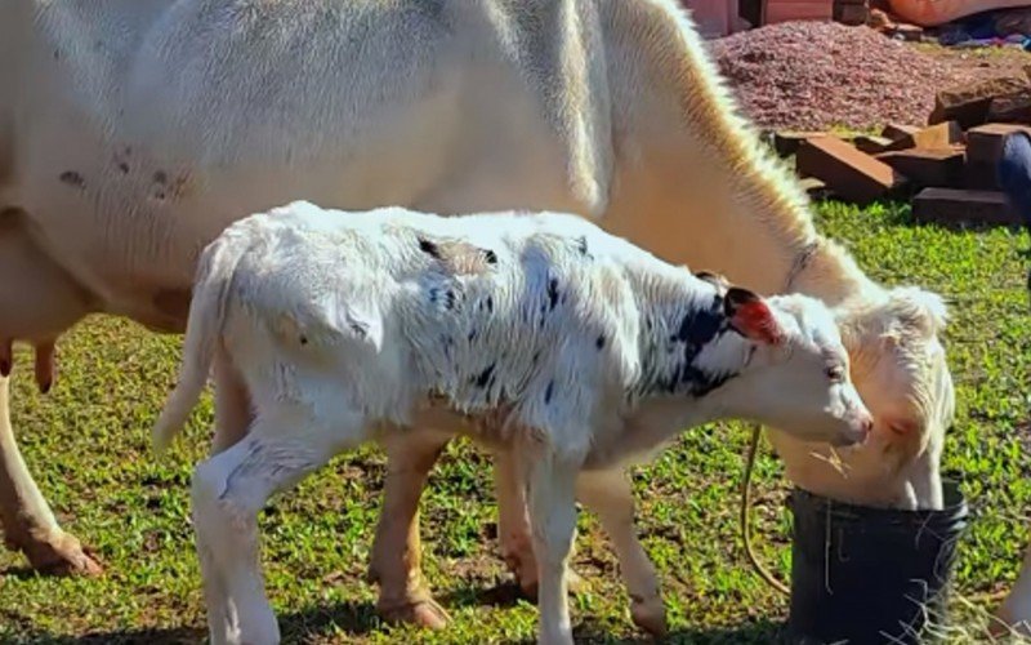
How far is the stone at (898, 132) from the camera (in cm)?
1218.0
